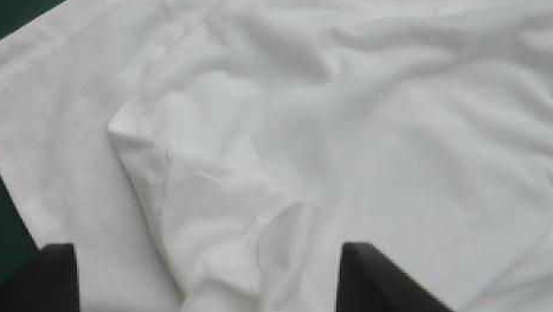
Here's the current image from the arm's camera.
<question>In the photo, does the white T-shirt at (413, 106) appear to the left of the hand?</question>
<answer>No</answer>
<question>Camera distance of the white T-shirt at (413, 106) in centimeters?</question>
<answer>32.8</answer>
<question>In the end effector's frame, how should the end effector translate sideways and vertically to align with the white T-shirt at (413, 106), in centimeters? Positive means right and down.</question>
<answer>11.6, 3.2</answer>
